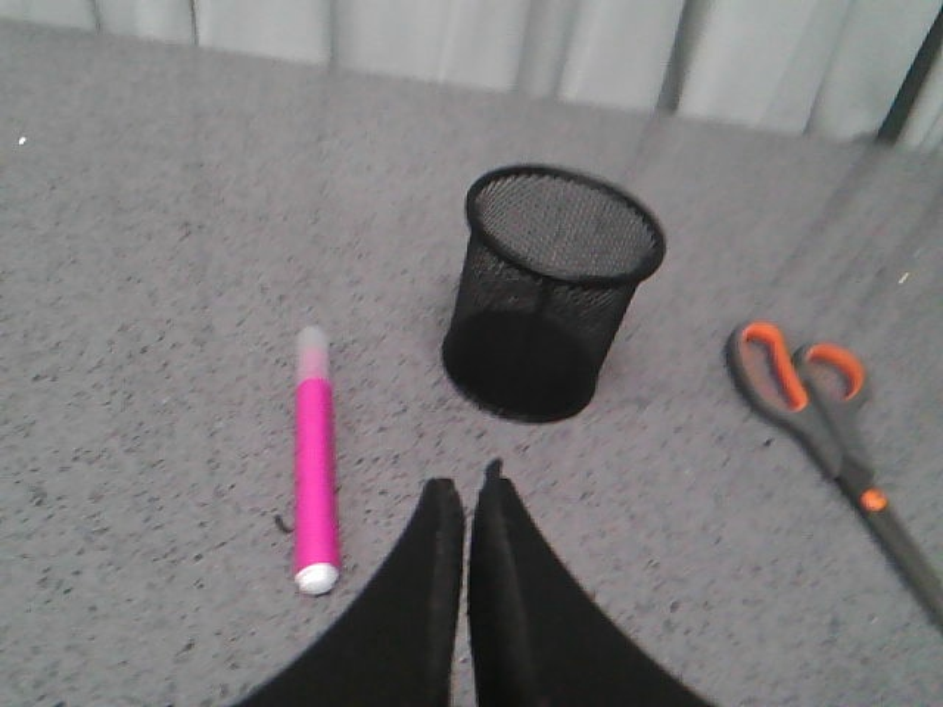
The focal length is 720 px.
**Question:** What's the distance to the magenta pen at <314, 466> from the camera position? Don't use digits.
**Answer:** thirty centimetres

